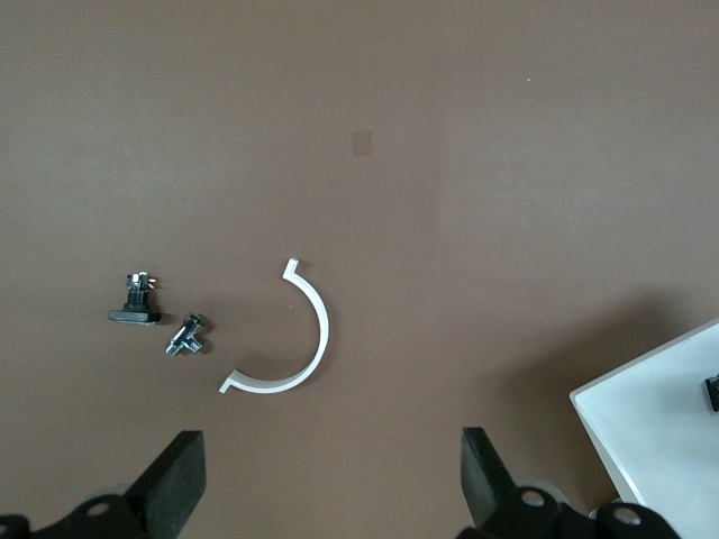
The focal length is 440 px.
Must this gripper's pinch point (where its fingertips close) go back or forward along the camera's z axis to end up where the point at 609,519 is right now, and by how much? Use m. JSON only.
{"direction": "back", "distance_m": 0.069}

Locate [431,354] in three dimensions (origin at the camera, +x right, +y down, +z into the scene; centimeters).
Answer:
(8.8, 10.2, 55.8)

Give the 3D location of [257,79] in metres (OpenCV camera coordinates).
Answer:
(-0.129, -0.240, 0.532)

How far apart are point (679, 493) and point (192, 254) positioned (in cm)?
59.4

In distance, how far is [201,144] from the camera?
1.778 feet

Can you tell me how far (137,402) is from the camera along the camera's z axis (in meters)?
0.578

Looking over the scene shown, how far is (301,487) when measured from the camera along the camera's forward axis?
1.908 ft

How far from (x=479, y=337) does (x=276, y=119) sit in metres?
0.372

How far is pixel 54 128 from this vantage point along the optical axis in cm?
54.6

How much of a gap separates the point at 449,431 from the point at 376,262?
0.242 meters

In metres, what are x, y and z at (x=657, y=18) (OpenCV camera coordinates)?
(0.347, -0.301, 0.509)

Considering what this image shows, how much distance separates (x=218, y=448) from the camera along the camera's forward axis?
58.0cm

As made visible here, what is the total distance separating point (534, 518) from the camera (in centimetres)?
9.7

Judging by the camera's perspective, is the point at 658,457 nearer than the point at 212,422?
Yes

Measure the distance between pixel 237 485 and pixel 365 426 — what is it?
0.194 meters

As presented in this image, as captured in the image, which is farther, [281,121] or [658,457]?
[281,121]

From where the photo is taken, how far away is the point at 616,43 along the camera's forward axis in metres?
0.513

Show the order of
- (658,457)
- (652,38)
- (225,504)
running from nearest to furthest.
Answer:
(658,457)
(652,38)
(225,504)

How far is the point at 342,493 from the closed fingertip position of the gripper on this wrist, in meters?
0.477

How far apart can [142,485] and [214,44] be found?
0.549 meters

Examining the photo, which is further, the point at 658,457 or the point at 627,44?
the point at 627,44

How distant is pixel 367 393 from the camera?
0.566m

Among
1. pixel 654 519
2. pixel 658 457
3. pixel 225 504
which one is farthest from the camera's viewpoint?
pixel 225 504

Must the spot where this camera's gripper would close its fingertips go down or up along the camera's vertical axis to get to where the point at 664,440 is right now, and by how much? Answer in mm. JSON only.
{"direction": "down", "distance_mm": 101}

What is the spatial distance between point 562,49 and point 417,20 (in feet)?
0.580

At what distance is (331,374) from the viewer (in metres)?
0.565

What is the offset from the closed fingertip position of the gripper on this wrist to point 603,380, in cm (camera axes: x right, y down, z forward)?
(23.7, 3.7, 24.3)
